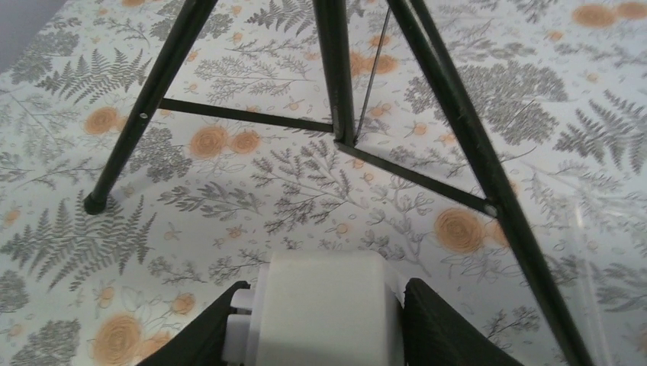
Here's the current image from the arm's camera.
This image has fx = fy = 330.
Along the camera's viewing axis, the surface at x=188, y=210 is 30.9 centimetres out.
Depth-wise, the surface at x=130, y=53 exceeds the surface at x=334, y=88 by 20.3 centimetres.
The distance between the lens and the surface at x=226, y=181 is 31.9 centimetres.
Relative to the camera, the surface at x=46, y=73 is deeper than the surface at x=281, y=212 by 13.9 centimetres.
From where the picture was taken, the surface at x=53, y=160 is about 36.0 centimetres away.
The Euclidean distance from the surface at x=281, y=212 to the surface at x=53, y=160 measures 27.5 centimetres.
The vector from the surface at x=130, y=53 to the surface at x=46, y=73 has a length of 11.8 centimetres.
